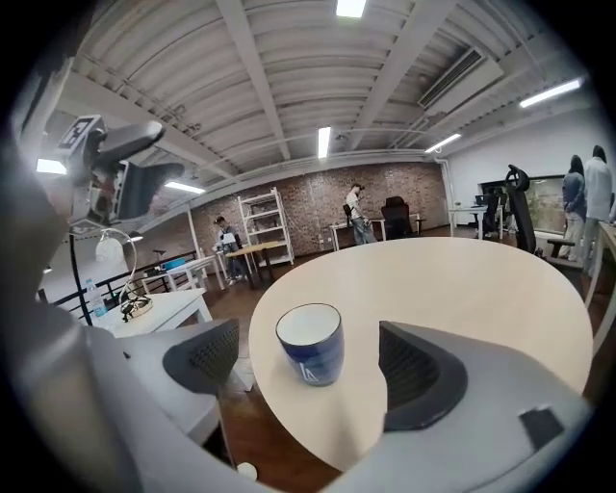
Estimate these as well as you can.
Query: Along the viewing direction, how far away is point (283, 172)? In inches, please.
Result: 153.8 inches
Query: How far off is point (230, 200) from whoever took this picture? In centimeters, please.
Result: 406.4 centimeters
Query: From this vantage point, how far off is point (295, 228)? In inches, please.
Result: 167.8 inches
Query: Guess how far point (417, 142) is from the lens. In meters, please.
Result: 3.224 meters
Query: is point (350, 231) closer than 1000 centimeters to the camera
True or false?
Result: True
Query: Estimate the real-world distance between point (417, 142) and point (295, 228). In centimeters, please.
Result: 468.7 centimeters
